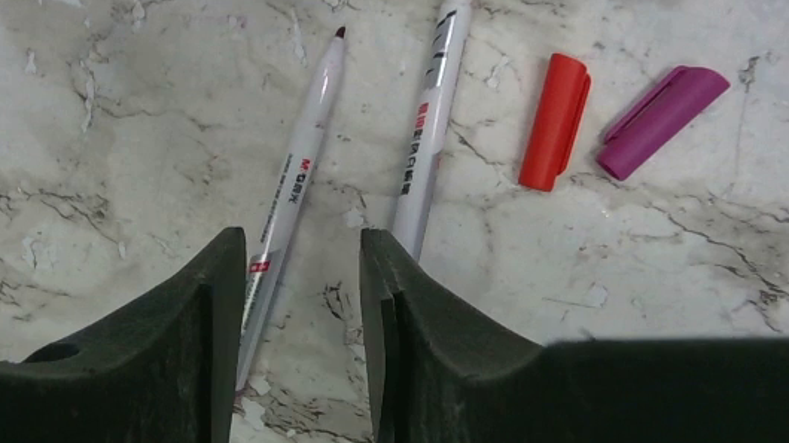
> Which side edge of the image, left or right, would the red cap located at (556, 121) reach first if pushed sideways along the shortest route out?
right
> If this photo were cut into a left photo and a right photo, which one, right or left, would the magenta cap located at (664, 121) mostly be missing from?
left
